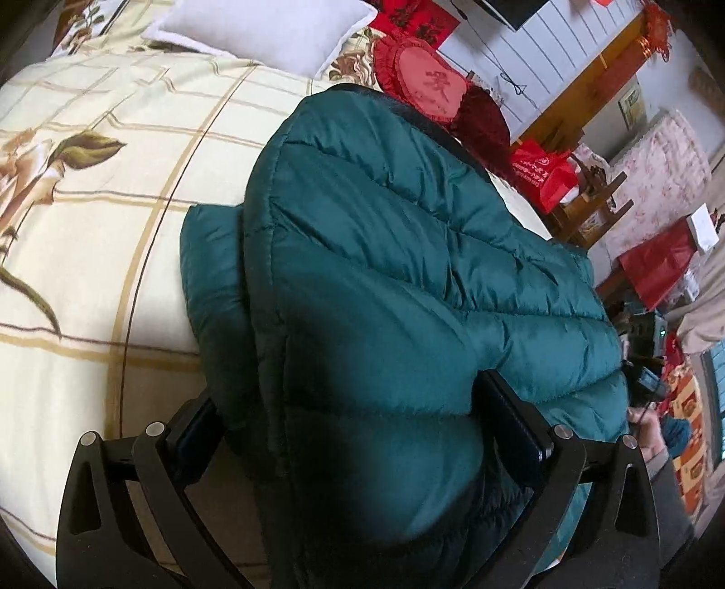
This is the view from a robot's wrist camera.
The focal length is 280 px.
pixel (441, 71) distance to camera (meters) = 0.724
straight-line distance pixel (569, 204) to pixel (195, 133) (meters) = 1.528
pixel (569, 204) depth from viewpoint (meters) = 1.058
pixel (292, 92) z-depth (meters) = 0.325
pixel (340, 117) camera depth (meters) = 0.099
